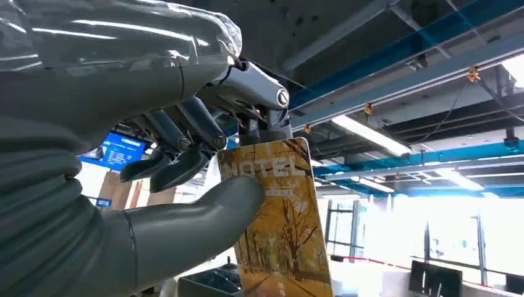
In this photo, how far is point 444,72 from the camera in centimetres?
208.0
